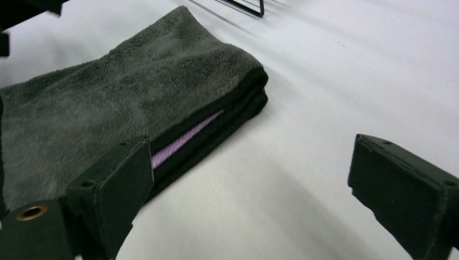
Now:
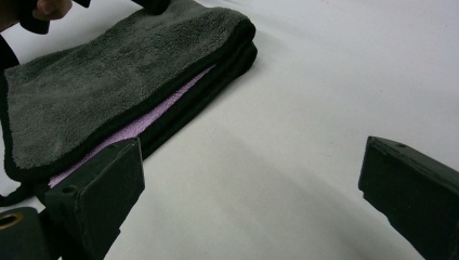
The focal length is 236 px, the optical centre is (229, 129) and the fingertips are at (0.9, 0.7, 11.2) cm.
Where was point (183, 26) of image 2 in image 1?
[192, 63]
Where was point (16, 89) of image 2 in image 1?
[12, 111]
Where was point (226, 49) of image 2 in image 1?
[236, 94]
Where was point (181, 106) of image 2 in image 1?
[184, 153]
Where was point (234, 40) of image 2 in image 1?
[244, 87]
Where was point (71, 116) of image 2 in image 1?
[69, 154]
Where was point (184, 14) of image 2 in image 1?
[194, 45]
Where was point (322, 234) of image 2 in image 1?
out of view
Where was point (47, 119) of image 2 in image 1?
[42, 154]
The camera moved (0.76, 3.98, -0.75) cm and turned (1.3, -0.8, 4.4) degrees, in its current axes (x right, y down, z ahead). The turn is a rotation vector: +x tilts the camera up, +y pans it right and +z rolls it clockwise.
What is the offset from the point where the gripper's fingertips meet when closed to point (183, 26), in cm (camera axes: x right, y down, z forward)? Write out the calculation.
In image 1: (192, 63)
Lens distortion: small
Corrected for the turn = (192, 63) rotated by (-1.3, 0.8, -4.4) degrees = (191, 72)
Parallax in y = 72 − 26 = 46 px
Pixels from centre = 72 − 129 = -57 px
Depth = (focal length × move down − pixels from centre × move ahead) / parallax = (236 × 3.98 − (-57) × (-0.75)) / 46 = (939.28 − 42.75) / 46 = 896.53 / 46 = 19.5 cm
Right of the camera = (x − centre x) × depth / focal length = (183 − 229) × 19.5 / 236 = -3.8 cm
Down from the camera = (y − centre y) × depth / focal length = (26 − 129) × 19.5 / 236 = -8.5 cm
Offset = (right, down, depth) − fingertips = (-3.8, -8.5, 19.5) − (0.9, 0.7, 11.2) = (-4.7, -9.2, 8.3) cm
Between the fingers? no
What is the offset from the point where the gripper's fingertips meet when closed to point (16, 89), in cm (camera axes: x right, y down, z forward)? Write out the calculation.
In image 1: (12, 111)
Lens distortion: small
Corrected for the turn = (12, 111) rotated by (-1.3, 0.8, -4.4) degrees = (18, 133)
Parallax in y = 133 − 89 = 44 px
Pixels from centre = 133 − 129 = 4 px
Depth = (focal length × move down − pixels from centre × move ahead) / parallax = (236 × 3.98 − 4 × (-0.75)) / 44 = (939.28 − (-3)) / 44 = 942.28 / 44 = 21.4 cm
Right of the camera = (x − centre x) × depth / focal length = (16 − 229) × 21.4 / 236 = -19.3 cm
Down from the camera = (y − centre y) × depth / focal length = (89 − 129) × 21.4 / 236 = -3.6 cm
Offset = (right, down, depth) − fingertips = (-19.3, -3.6, 21.4) − (0.9, 0.7, 11.2) = (-20.2, -4.3, 10.2) cm
Between the fingers? no
